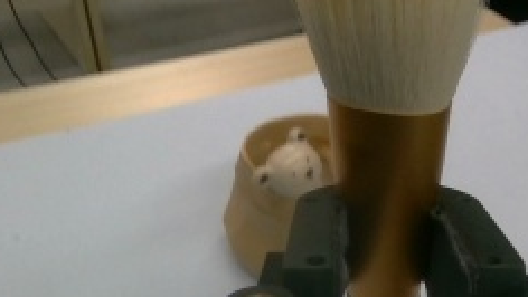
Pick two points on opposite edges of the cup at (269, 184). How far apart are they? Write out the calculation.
Real span: about 9.4 cm
Edges: (231, 243), (316, 115)
Span in pixels = sqrt((316 - 231)^2 + (243 - 115)^2) = 154 px
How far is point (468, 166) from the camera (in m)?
0.417
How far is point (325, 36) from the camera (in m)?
0.073
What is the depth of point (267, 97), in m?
0.438
